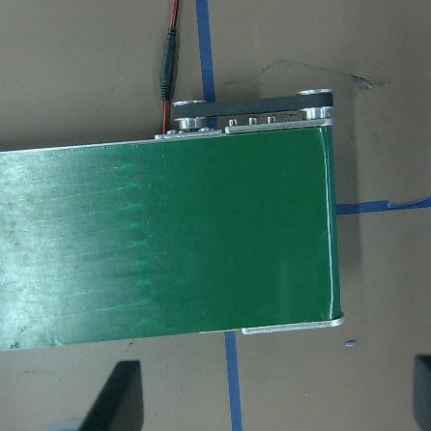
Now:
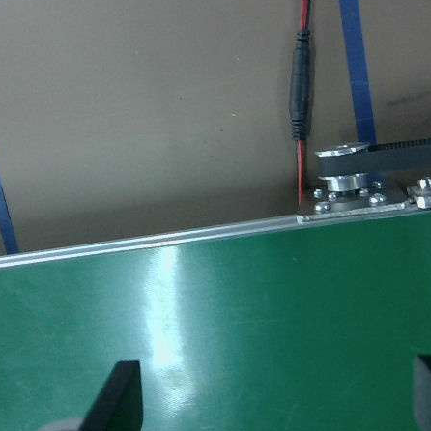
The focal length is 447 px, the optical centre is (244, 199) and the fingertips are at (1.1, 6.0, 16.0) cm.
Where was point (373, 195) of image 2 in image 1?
[203, 127]
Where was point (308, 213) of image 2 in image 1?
[162, 134]
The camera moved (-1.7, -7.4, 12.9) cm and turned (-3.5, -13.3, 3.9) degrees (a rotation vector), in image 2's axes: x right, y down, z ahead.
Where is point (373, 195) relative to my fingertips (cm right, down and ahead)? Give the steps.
Same point in image 1: (203, 127)
Lens distortion: small
Corrected for the turn = (203, 127) rotated by (3.5, 13.3, -3.9) degrees = (302, 98)
Shift in y = 98 − 195 = -97 px
Pixels from centre = 98 − 199 = -101 px
Depth = (focal length × move down − pixels from centre × move ahead) / shift = (447 × (-7.4) − (-101) × 12.9) / (-97) = (-3307.8 − (-1302.9)) / (-97) = -2004.9 / (-97) = 20.7 cm
Right of the camera = (x − centre x) × depth / focal length = (373 − 244) × 20.7 / 447 = 6.0 cm
Down from the camera = (y − centre y) × depth / focal length = (195 − 199) × 20.7 / 447 = -0.2 cm
Offset = (right, down, depth) − fingertips = (6.0, -0.2, 20.7) − (1.1, 6.0, 16.0) = (4.9, -6.2, 4.7) cm
Between the fingers? no
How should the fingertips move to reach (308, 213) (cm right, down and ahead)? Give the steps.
Same point in image 1: (162, 134)
Lens distortion: small
Corrected for the turn = (162, 134) rotated by (3.5, 13.3, -3.9) degrees = (261, 109)
Shift in y = 109 − 213 = -104 px
Pixels from centre = 109 − 199 = -90 px
Depth = (focal length × move down − pixels from centre × move ahead) / shift = (447 × (-7.4) − (-90) × 12.9) / (-104) = (-3307.8 − (-1161)) / (-104) = -2146.8 / (-104) = 20.6 cm
Right of the camera = (x − centre x) × depth / focal length = (308 − 244) × 20.6 / 447 = 2.9 cm
Down from the camera = (y − centre y) × depth / focal length = (213 − 199) × 20.6 / 447 = 0.6 cm
Offset = (right, down, depth) − fingertips = (2.9, 0.6, 20.6) − (1.1, 6.0, 16.0) = (1.8, -5.4, 4.6) cm
Between the fingers? no
